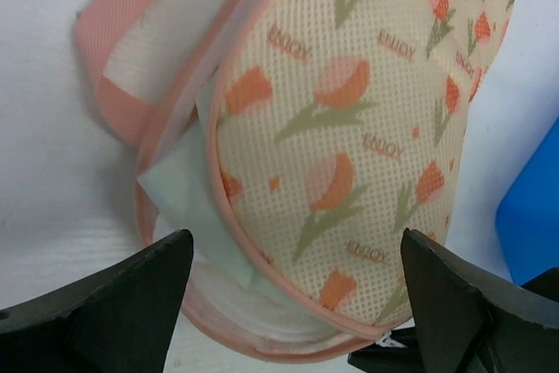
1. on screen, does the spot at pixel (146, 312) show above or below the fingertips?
below
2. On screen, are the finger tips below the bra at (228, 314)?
no
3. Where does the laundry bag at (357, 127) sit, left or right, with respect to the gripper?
right
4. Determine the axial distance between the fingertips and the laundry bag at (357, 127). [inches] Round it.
2 in
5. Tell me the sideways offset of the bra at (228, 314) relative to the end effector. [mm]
left: 39 mm
